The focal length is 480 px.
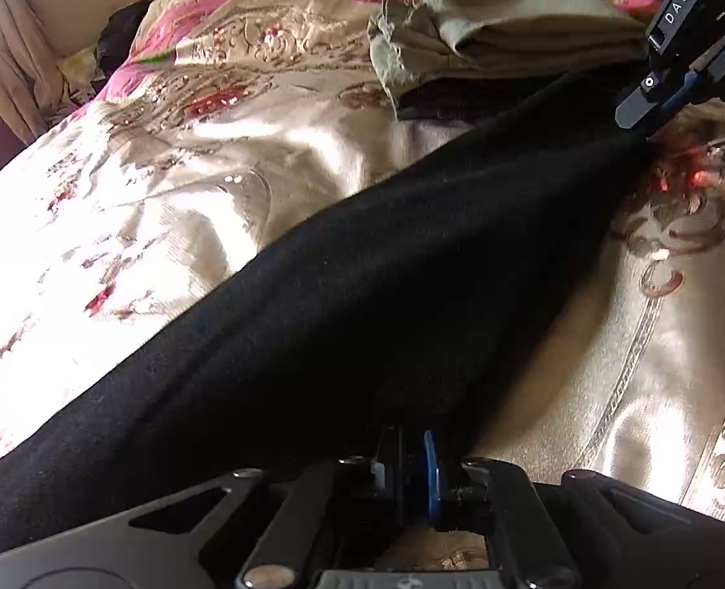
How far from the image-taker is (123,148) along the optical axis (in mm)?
608

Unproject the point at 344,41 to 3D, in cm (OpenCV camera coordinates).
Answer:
(-3.3, -36.5, 62.2)

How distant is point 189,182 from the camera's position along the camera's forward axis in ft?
1.440

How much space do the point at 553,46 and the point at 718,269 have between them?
9.39 inches

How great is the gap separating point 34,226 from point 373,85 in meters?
0.478

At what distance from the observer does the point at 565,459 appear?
0.157 meters

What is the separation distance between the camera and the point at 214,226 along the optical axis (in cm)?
34.8

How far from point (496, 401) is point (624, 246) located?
0.103m

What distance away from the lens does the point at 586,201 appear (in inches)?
8.72

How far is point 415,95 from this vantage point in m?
0.379

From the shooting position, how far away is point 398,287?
184mm

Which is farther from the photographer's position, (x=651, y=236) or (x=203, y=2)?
(x=203, y=2)

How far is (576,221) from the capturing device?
21.6 cm

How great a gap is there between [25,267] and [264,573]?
1.777ft

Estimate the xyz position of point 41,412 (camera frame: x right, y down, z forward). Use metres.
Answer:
(-0.220, 0.074, 0.264)

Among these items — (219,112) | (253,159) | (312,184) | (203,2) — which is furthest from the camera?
(203,2)

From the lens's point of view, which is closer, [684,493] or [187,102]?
[684,493]

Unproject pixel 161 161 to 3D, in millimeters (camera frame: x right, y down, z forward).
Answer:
(-247, -164, 535)

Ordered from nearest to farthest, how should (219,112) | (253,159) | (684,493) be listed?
(684,493)
(253,159)
(219,112)

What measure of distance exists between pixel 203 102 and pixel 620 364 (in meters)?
0.672

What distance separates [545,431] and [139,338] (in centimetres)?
24.5

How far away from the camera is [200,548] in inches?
2.50

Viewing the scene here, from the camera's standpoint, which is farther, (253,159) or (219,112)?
(219,112)
